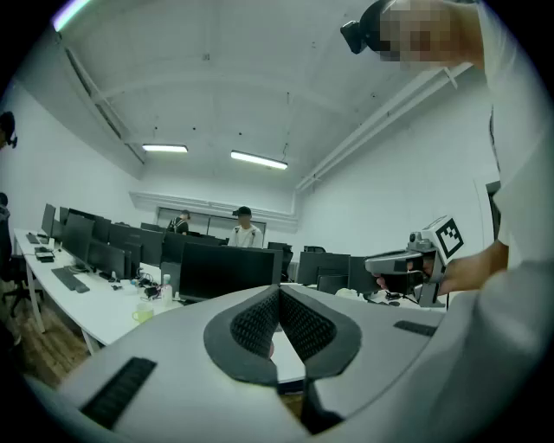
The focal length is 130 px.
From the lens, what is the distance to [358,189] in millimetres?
2017

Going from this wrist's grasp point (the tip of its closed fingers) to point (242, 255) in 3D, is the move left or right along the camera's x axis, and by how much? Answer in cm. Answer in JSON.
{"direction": "left", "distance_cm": 20.8}

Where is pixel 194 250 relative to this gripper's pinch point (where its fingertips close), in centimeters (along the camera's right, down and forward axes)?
(-47.3, 11.2, 54.0)

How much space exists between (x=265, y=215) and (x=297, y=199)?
3.698 ft

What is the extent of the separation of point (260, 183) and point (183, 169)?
235.1 centimetres

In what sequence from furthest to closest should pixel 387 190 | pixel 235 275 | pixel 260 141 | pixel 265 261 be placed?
pixel 260 141, pixel 387 190, pixel 265 261, pixel 235 275

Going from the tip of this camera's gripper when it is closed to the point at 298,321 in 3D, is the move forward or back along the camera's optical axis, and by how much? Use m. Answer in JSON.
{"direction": "back", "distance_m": 0.034}

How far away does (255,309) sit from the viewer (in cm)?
7.2

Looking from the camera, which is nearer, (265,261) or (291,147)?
(265,261)

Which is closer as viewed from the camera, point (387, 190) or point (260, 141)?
point (387, 190)

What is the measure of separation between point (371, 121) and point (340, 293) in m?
2.007

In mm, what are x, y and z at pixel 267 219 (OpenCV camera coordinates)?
(-300, -46, 3703)

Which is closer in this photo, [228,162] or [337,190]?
[337,190]

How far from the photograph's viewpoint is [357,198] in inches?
80.01

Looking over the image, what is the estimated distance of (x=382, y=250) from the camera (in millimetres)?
1475

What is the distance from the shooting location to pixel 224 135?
248.4 centimetres

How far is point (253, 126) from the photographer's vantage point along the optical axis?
2.280 m

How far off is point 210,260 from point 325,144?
9.712ft

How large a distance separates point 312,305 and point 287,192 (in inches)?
154.89

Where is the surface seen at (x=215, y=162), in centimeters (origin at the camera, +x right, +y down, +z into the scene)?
(-173.1, -165.7, 329.7)

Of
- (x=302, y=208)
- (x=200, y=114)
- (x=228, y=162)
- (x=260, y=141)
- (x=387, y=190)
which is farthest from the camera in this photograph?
(x=302, y=208)

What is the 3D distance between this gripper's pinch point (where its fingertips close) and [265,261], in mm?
676

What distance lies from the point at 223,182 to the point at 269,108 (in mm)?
2300

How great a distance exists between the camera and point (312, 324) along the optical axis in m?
0.063

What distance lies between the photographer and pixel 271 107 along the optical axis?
1.852m

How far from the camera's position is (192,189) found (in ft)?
10.618

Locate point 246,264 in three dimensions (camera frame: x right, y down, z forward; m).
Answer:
(-0.180, 0.250, 0.720)
